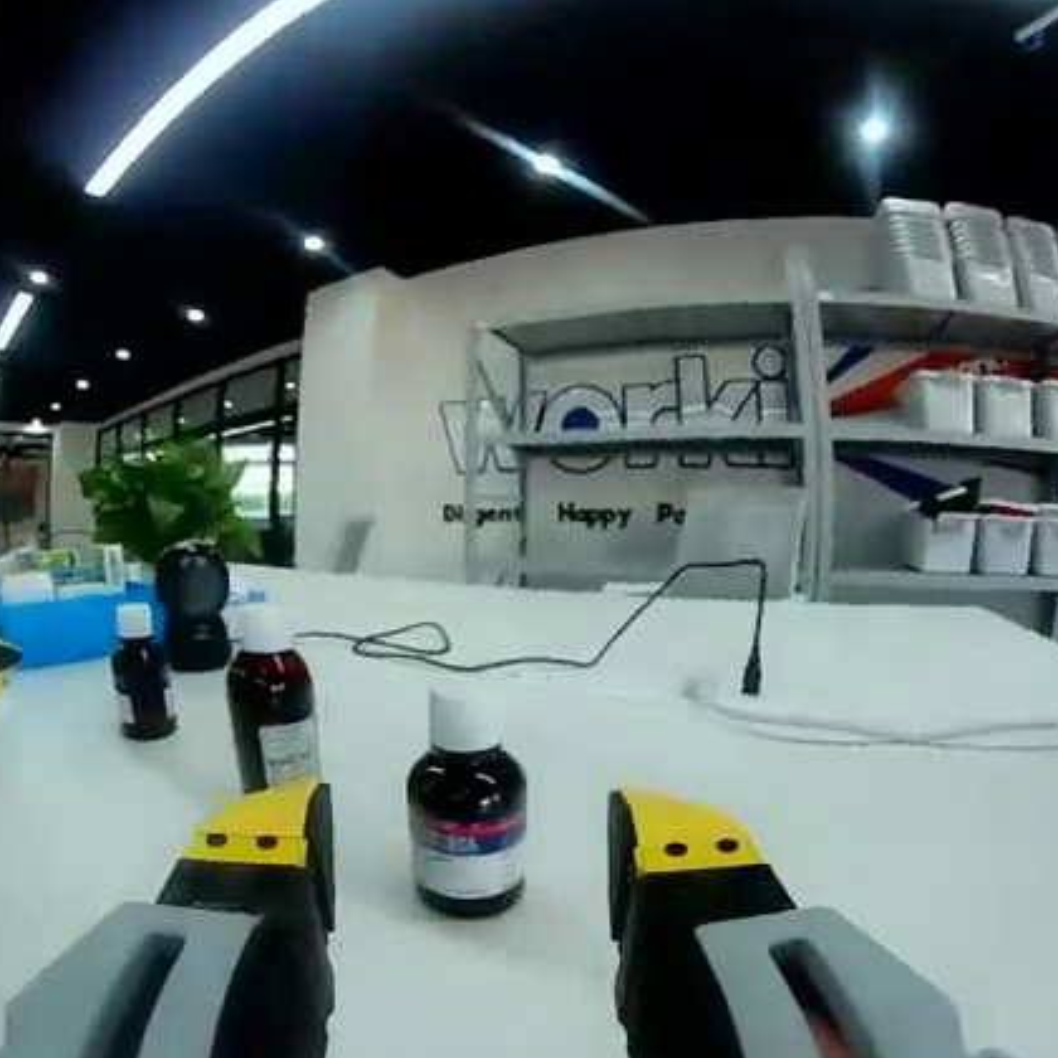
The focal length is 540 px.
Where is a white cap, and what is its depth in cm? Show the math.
Location: (462, 729)
Edge pixels: (429, 721), (492, 721)
Size in pixels = 492 - 429 = 63 px
Real size ≈ 2.3 cm
Depth = focal length * real size / size in pixels = 540 * 2.3 / 63 = 19.7 cm
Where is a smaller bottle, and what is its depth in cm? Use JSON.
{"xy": [144, 691], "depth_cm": 31.8}
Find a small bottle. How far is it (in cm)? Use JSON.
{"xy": [469, 784], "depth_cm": 18.0}
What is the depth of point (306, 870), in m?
0.07
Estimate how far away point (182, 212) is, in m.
2.47
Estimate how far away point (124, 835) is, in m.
0.20
